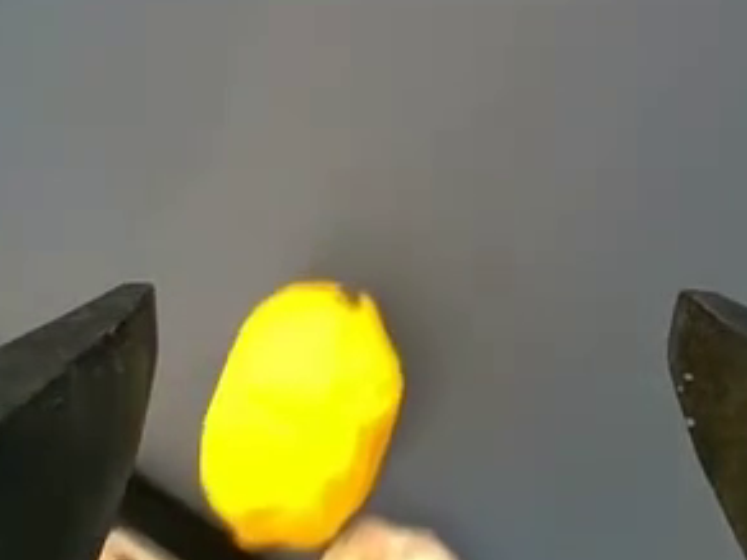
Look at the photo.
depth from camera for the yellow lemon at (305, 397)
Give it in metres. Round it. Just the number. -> 0.20
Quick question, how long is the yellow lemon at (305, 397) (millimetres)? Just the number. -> 67
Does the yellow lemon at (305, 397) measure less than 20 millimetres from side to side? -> no
